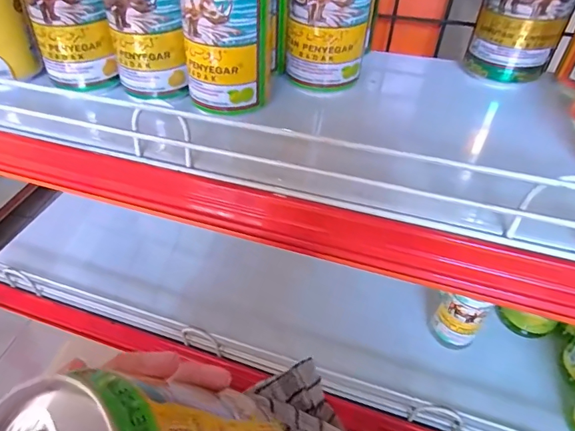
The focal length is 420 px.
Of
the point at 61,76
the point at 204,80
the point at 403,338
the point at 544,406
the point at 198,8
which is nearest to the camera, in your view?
the point at 198,8

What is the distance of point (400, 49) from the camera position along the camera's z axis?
465 mm

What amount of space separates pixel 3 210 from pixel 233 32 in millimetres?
1326

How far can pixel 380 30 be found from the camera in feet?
1.534

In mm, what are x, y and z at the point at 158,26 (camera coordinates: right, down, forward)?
(-95, -138, 301)

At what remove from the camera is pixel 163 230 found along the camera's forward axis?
2.000 feet

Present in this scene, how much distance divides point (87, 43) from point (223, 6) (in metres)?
0.125

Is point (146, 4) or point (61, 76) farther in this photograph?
point (61, 76)

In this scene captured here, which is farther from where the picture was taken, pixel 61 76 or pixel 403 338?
pixel 403 338

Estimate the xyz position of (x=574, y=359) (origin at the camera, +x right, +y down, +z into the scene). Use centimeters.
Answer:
(27.7, 14.0, 44.2)

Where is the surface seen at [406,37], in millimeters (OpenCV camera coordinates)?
(123, -189, 458)

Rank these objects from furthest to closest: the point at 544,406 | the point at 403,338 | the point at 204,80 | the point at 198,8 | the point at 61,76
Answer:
the point at 403,338 > the point at 544,406 > the point at 61,76 > the point at 204,80 > the point at 198,8

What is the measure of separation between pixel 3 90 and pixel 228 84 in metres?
0.214

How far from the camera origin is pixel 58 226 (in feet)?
1.923

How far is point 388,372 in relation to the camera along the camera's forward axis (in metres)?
0.494

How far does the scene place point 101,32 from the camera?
1.059 feet

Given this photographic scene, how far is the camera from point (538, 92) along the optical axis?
1.303ft

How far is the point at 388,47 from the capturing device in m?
0.459

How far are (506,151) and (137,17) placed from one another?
349 mm

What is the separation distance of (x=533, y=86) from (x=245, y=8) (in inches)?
10.90

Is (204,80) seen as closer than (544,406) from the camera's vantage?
Yes

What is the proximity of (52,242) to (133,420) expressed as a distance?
1.836 ft

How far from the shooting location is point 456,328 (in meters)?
0.449
